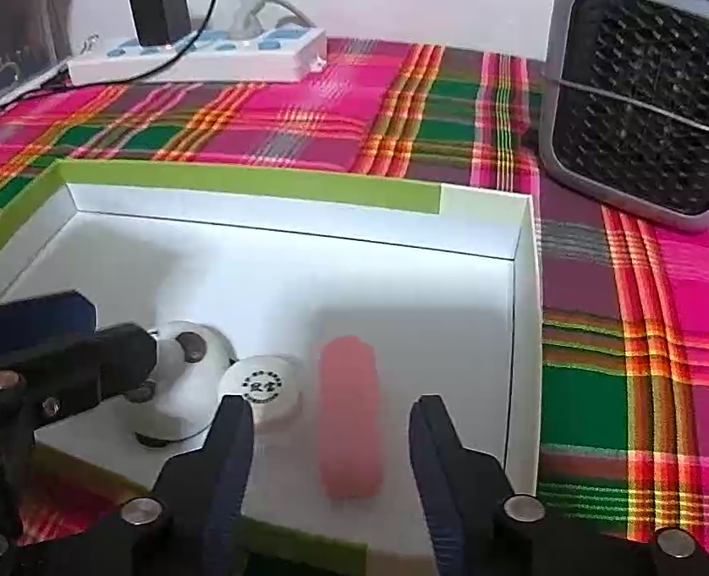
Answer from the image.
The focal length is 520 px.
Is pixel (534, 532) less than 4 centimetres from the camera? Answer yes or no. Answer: No
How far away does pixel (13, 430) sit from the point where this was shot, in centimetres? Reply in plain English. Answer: Pixel (13, 430) has a depth from the camera of 8.2 centimetres.
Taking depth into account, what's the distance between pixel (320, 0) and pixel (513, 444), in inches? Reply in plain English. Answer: From pixel (320, 0) to pixel (513, 444) it is 18.0 inches.
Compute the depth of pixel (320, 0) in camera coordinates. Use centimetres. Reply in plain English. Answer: The z-distance from the camera to pixel (320, 0) is 45.7 centimetres.
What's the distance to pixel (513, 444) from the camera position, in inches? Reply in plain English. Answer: Measured from the camera, pixel (513, 444) is 6.1 inches away.
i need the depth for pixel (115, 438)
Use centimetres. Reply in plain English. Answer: Pixel (115, 438) has a depth from the camera of 16.5 centimetres.
